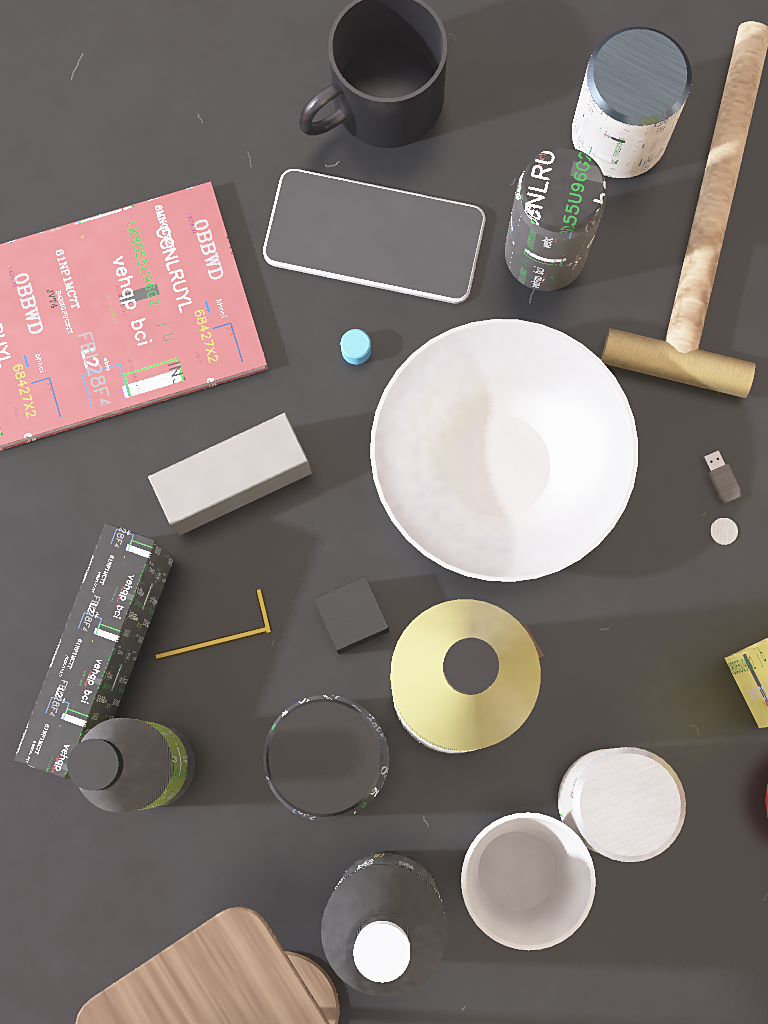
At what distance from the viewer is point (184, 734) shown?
1160mm

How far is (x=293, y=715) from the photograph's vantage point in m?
1.03

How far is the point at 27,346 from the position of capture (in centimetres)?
119.3

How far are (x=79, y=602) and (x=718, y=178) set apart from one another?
1.855 feet

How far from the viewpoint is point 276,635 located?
1171 millimetres

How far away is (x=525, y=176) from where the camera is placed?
1073mm

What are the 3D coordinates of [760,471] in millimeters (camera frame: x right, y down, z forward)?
(280, -30, 1186)

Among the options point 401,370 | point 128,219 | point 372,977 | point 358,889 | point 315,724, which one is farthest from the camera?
point 128,219

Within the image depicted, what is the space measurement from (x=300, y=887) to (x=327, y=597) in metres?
0.21

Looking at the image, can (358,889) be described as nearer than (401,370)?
Yes

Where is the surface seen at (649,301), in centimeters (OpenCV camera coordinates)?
(20.1, -16.0, 120.8)

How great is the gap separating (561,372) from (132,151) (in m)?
0.38

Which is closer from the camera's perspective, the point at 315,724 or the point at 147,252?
the point at 315,724

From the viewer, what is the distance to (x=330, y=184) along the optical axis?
3.992 ft

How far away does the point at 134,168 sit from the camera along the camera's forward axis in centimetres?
122.9

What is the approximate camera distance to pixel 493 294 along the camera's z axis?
47.64 inches

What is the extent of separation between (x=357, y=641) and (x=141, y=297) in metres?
0.31
